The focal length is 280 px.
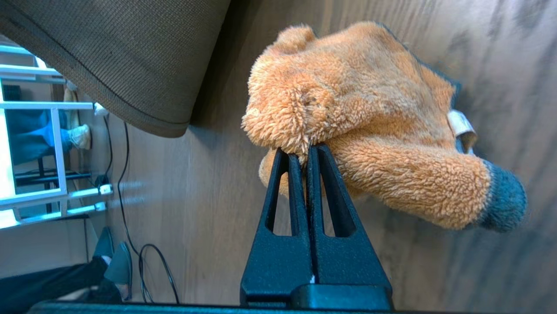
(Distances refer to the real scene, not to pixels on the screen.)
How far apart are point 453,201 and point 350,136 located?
0.052m

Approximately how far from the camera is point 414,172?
0.124m

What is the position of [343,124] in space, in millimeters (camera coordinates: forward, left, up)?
(124, -28, 15)

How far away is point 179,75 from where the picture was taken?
357 millimetres

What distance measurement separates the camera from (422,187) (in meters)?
0.124

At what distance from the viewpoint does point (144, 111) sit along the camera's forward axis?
36.7 centimetres

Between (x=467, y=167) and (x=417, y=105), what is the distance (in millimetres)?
41

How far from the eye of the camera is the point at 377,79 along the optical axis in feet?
0.466

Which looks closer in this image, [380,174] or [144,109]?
[380,174]

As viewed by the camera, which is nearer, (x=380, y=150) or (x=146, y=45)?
(x=380, y=150)

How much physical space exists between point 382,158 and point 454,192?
0.110 feet

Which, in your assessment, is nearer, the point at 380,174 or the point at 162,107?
the point at 380,174

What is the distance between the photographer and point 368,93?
0.439 feet

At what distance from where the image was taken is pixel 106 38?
1.010ft

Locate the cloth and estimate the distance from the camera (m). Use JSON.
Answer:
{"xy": [369, 126], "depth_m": 0.136}

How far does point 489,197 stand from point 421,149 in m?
0.034

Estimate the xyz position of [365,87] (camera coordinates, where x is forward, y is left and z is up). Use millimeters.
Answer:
(135, -41, 34)

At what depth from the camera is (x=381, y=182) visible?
127mm
